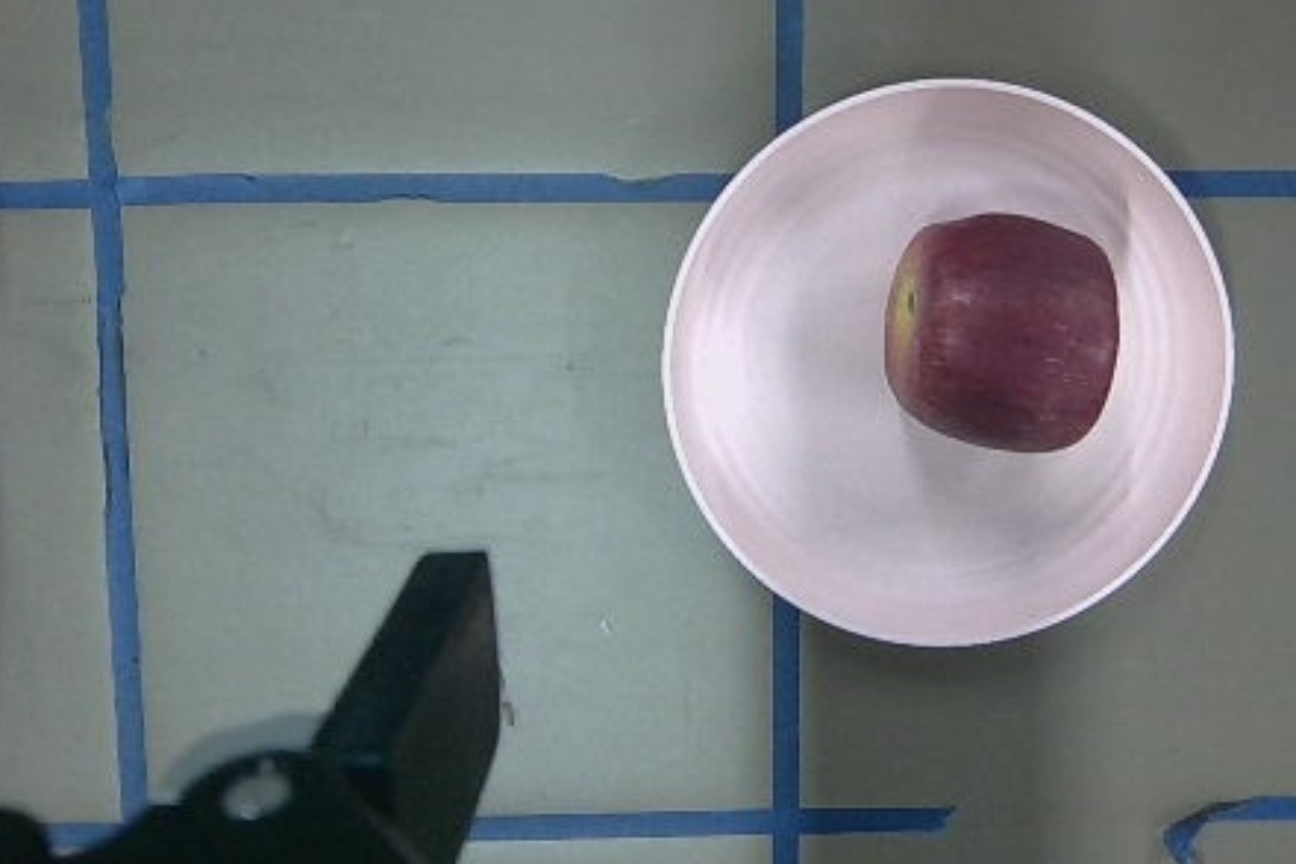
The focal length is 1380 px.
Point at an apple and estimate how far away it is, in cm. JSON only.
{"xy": [1009, 327], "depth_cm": 41.2}
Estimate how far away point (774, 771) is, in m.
0.514
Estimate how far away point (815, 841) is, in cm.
51.8
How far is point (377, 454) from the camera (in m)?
0.494
